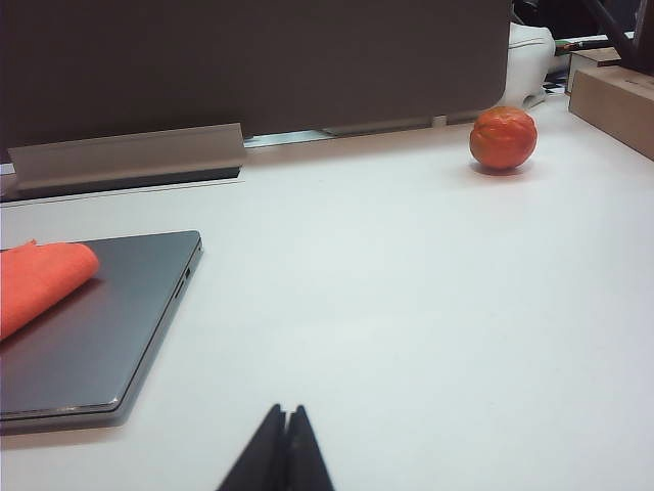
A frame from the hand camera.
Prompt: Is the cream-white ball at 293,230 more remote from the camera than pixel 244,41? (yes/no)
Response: I can't tell, because I don't see any cream-white ball.

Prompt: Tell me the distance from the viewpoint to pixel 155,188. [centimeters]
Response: 66.4 cm

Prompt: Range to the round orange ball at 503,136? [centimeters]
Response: 55.0 cm

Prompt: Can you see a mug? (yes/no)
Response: no

